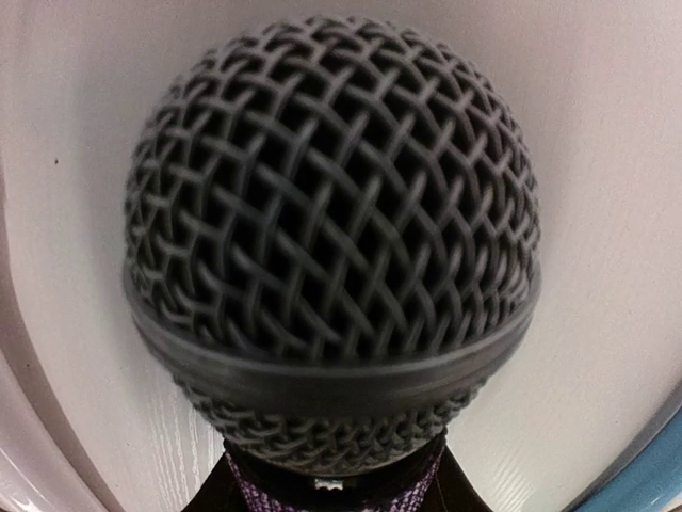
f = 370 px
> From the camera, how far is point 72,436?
10.3 cm.
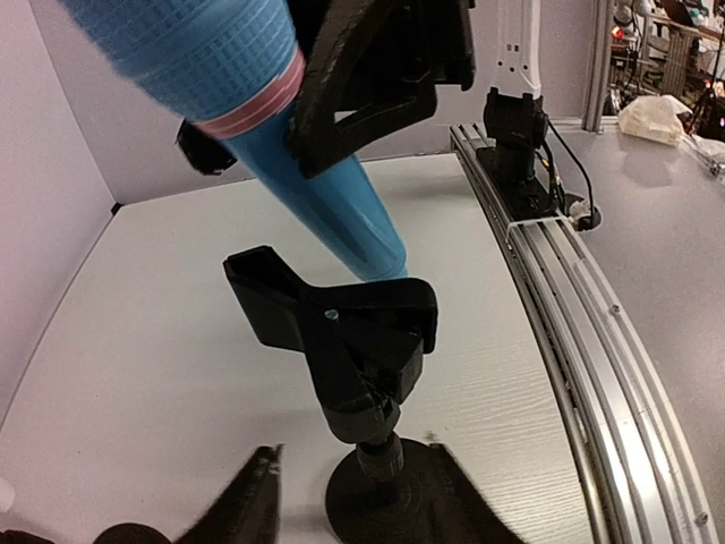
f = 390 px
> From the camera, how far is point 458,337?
39.0 cm.
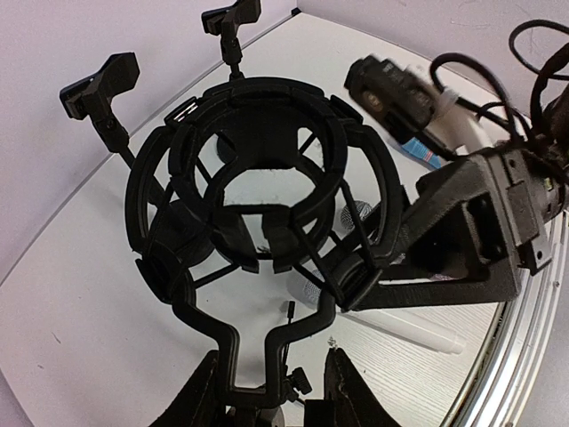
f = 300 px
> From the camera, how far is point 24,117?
35.3 cm.
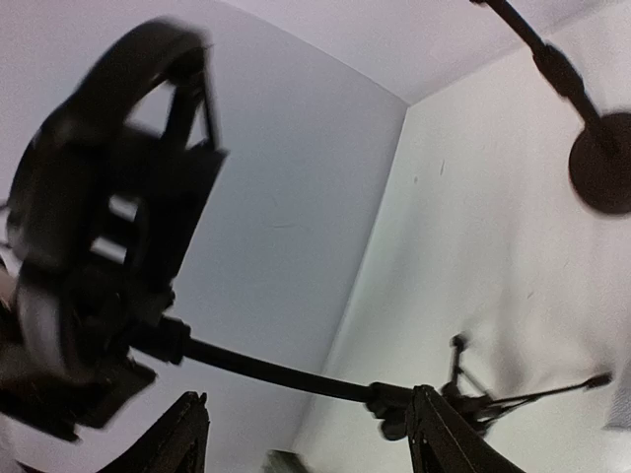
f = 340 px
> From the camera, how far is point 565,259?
25.0 cm.
